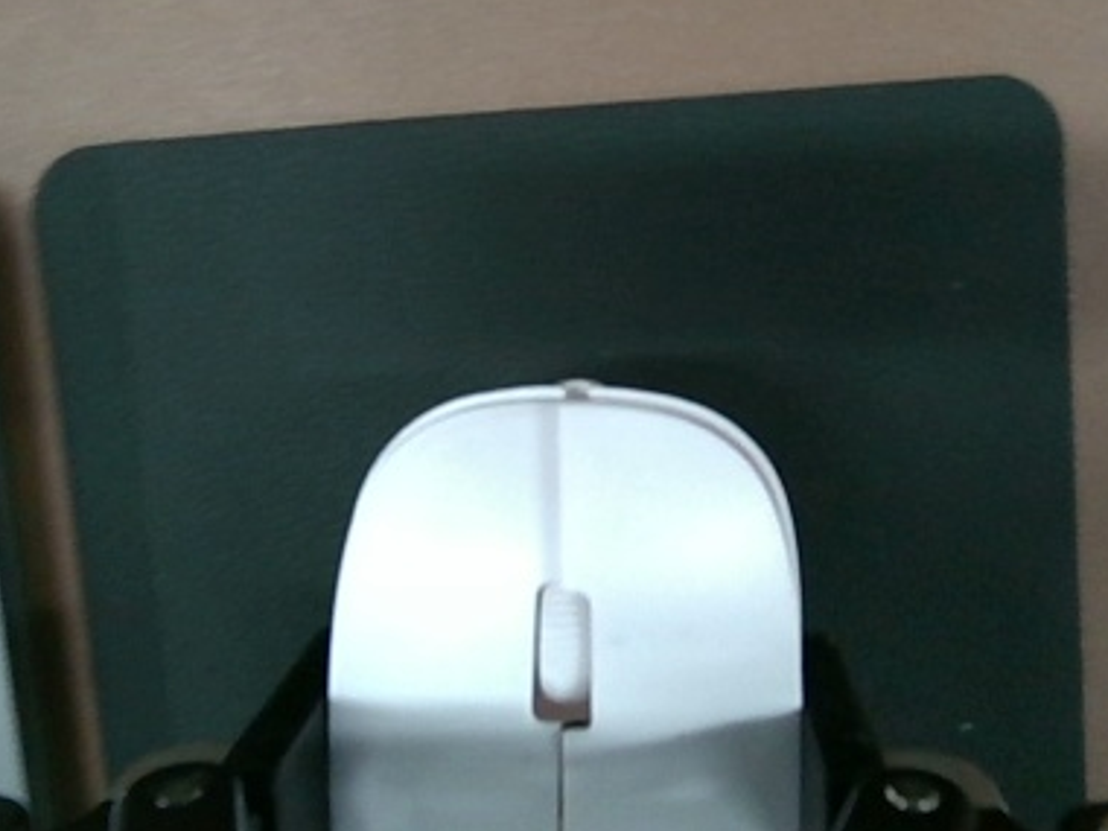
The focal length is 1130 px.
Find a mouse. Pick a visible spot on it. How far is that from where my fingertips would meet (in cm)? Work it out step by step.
Where the fingertips would meet: pixel (573, 728), depth ≈ 16.4 cm
Mouse: pixel (567, 669), depth ≈ 13.0 cm
Forward = object depth - fingertip depth = 13.0 - 16.4 = -3.4 cm
Right of the fingertips ≈ 0.1 cm
Down from the fingertips ≈ -2.0 cm
Distance = √(forward² + right² + down²) = √((-3.4)² + 0.1² + (-2.0)²) = 3.9 cm
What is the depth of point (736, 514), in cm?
13.2
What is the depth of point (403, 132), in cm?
17.7
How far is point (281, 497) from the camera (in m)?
0.181
